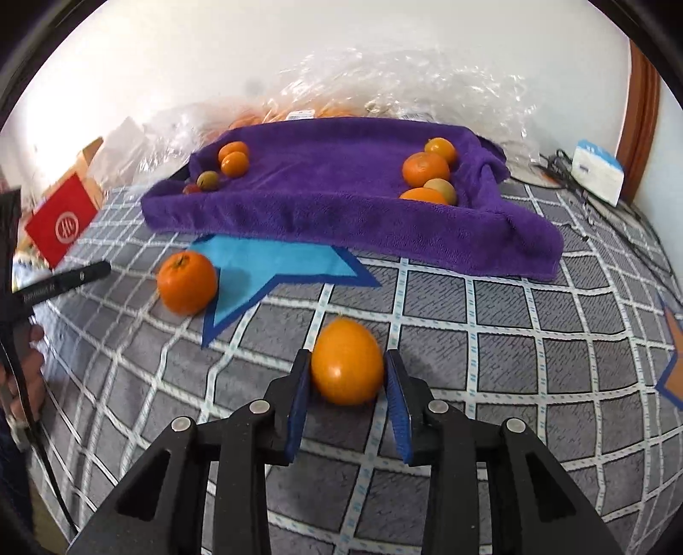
The straight-line distance between the surface at 342,92 and the surface at 300,258 is 34.4 cm.
Out of the surface at 226,85 and the surface at 131,206, closest to the camera is the surface at 131,206.
The surface at 300,258 lies at roughly 17.7 cm from the camera.
The surface at 498,101 appears at a camera distance of 26.2 cm.
In this photo, of the surface at 342,92 and the surface at 202,372, the one closer to the camera is the surface at 202,372.
The surface at 442,369 has a depth from the camera of 11.8 cm.
